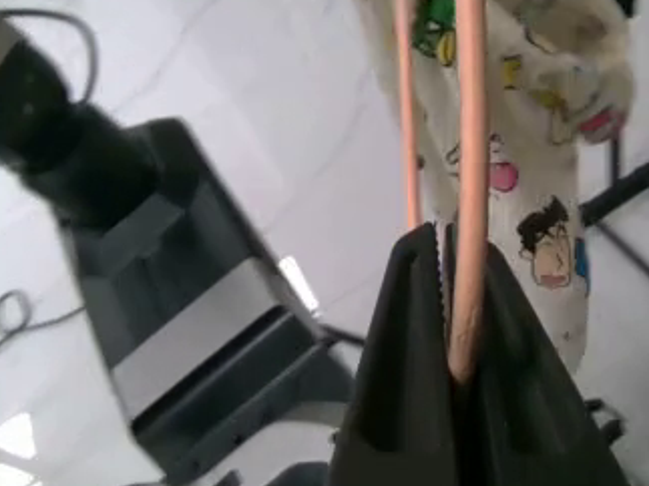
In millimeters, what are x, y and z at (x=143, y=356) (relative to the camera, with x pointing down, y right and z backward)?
(84, -131, -486)

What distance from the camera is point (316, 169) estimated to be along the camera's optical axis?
1.602 metres

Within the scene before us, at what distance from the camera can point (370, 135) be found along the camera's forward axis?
1609mm

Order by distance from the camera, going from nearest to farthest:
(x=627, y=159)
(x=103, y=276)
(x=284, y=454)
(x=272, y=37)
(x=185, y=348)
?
1. (x=284, y=454)
2. (x=185, y=348)
3. (x=103, y=276)
4. (x=627, y=159)
5. (x=272, y=37)

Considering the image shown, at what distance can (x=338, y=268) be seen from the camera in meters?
1.418

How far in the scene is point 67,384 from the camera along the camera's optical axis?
58.75 inches

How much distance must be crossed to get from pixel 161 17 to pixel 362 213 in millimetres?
1181

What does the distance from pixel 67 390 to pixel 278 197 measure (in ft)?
2.110

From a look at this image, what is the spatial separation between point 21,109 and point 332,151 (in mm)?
1189

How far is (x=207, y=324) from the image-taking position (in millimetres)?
471

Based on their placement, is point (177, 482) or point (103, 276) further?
point (103, 276)

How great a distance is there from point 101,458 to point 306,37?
48.83 inches

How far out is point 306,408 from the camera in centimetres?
43.0

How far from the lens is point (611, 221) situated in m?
1.251

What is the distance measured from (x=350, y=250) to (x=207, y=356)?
0.988m

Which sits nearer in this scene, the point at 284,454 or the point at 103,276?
the point at 284,454

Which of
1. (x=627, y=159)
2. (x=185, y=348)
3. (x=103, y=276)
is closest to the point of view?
(x=185, y=348)

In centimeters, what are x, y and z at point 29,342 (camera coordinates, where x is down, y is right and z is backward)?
(24.1, -70.1, -161.2)

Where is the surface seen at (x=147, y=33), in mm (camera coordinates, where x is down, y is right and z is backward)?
(-681, -567, -2196)

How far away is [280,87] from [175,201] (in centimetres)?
133.3

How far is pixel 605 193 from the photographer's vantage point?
4.099 feet

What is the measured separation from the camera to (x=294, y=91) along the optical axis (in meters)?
1.792

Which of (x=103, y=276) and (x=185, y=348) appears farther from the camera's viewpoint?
(x=103, y=276)
